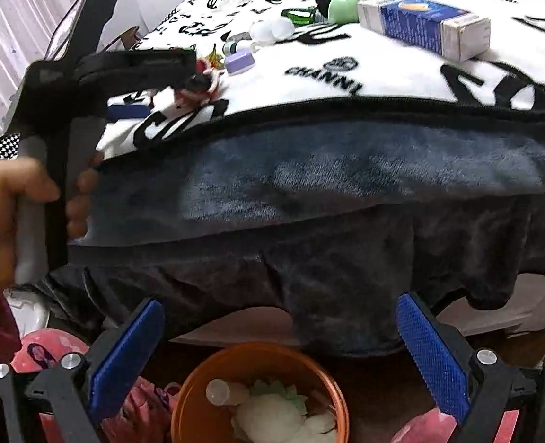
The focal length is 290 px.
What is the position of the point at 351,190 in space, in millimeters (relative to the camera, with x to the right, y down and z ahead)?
(44, -17, 158)

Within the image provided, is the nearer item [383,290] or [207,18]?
[383,290]

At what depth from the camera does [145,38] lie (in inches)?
36.00

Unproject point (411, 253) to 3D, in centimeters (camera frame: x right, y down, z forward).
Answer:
(10.1, 2.3, 19.3)

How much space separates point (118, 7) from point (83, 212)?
2700 millimetres

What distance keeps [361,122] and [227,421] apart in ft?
1.621

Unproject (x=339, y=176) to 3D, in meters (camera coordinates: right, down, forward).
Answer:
(0.037, -0.025, 0.157)

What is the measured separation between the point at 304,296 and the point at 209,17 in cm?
110.7

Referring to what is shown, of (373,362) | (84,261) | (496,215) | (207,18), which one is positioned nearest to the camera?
(496,215)

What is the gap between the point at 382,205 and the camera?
173mm

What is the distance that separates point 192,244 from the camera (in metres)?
0.218

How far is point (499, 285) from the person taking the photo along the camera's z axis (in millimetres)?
209

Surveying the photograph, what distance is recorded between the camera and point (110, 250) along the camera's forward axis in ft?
0.809

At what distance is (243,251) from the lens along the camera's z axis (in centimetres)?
21.0

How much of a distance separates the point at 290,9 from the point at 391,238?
34.8 cm

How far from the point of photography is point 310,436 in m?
0.377

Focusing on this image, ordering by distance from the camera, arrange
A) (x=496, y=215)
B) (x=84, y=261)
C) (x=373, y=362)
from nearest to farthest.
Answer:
(x=496, y=215) → (x=84, y=261) → (x=373, y=362)

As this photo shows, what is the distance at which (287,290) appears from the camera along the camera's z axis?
225 millimetres

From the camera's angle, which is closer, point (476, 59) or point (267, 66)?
point (476, 59)

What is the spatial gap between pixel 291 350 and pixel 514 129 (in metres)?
0.338

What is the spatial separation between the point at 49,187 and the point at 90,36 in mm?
101

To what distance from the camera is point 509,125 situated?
12.9 centimetres
